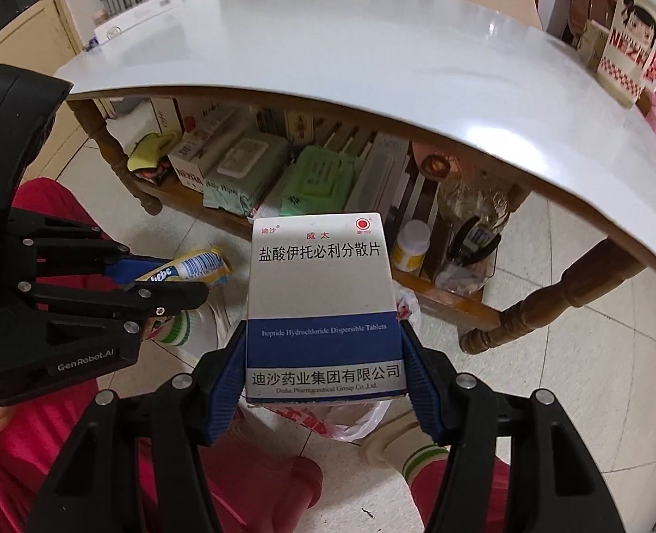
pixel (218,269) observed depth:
16.0 cm
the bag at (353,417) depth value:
33.6 cm
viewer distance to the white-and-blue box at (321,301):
11.1 cm
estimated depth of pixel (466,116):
11.6 cm
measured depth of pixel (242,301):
62.0 cm
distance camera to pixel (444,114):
11.8 cm
